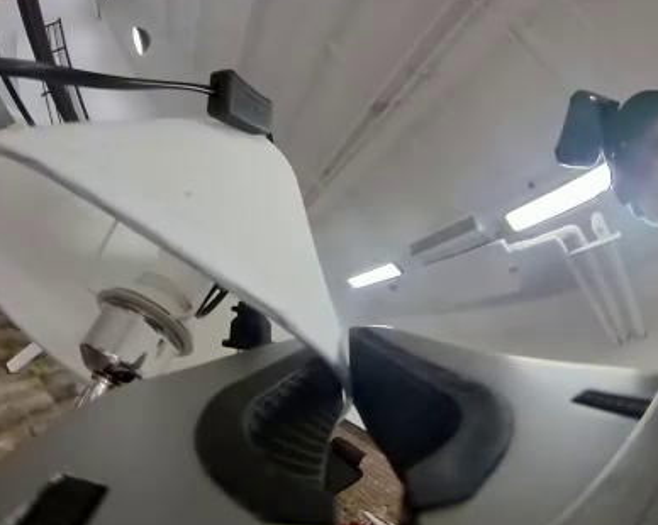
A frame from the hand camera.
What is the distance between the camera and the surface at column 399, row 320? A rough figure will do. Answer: 4.0 m
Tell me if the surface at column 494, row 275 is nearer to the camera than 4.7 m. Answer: yes
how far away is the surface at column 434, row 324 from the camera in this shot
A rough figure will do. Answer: 3.6 m
